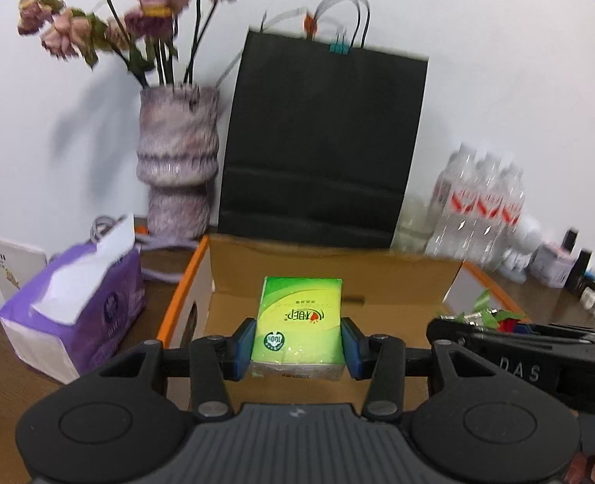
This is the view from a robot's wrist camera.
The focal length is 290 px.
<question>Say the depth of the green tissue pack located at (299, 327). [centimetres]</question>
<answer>13.8 cm</answer>
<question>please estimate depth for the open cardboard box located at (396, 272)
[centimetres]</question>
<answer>33.3 cm</answer>
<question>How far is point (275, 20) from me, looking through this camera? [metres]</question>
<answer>0.355 m</answer>
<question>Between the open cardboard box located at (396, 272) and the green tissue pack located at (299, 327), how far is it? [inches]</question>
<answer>9.0 in</answer>
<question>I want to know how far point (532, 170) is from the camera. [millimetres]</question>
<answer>457 mm</answer>
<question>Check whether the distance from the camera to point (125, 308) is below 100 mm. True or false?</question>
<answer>false</answer>
